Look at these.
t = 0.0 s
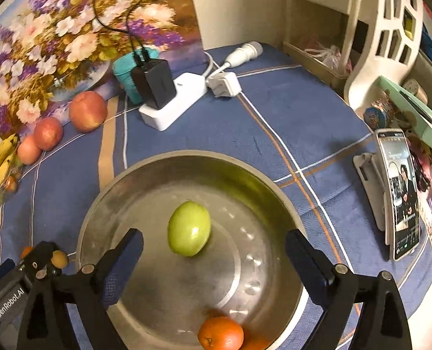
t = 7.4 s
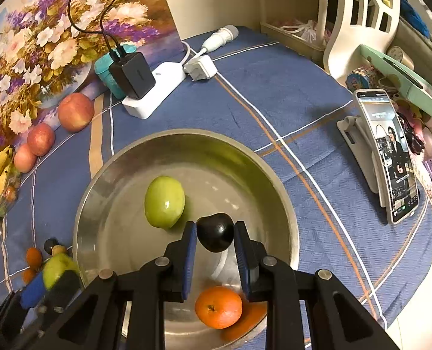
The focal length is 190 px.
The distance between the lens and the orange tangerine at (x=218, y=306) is 116 mm.
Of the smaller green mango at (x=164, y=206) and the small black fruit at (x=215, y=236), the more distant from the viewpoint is the smaller green mango.
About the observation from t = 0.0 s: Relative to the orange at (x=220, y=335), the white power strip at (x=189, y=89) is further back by 161 mm.
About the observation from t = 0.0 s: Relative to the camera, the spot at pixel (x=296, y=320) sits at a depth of 105 mm.
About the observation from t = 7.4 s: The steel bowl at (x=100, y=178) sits 189 mm from the camera.
